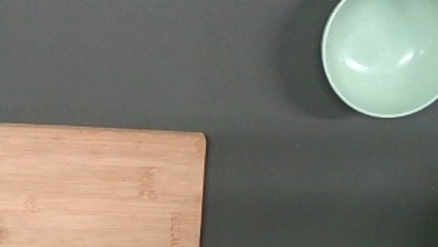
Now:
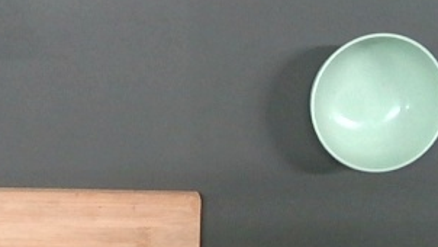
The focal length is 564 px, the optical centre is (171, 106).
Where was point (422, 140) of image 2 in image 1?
[435, 86]
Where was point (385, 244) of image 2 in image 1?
[389, 192]
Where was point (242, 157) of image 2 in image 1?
[250, 99]
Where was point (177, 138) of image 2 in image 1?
[184, 78]
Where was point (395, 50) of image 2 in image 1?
out of view
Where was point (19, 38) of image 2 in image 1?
out of view
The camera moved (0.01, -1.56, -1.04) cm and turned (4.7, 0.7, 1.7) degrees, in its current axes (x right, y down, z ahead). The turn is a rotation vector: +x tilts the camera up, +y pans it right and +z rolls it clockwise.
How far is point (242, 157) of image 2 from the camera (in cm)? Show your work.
Same point in image 1: (250, 99)
Lens distortion: small
With the camera's turn undone = (250, 99) rotated by (-4.7, -0.7, -1.7) degrees = (244, 143)
Shift in y = 143 − 157 = -14 px
Pixels from centre = 143 − 106 = 37 px
Depth = (focal length × move down − pixels from centre × move ahead) ÷ shift = (564 × (-1.56) − 37 × (-1.04)) ÷ (-14) = (-879.84 − (-38.48)) ÷ (-14) = -841.36 ÷ (-14) = 60.1 cm
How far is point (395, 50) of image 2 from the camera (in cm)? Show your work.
Same point in image 1: out of view, so can't triangulate
Depth ≈ 55.9 cm
